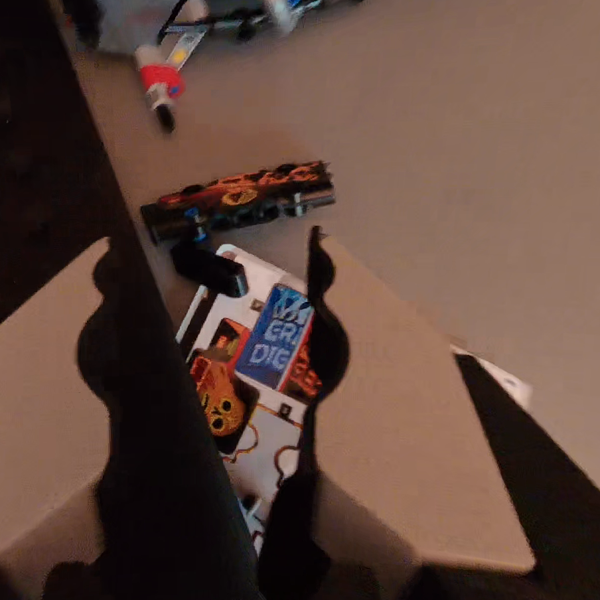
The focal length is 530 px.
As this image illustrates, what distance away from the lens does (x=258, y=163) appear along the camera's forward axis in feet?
0.614

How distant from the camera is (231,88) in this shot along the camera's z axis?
192mm

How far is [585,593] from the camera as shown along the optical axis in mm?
66

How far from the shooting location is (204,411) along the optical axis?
0.172m

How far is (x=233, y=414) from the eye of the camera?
172mm

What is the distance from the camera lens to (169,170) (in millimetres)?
186

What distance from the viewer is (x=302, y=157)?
0.616 ft
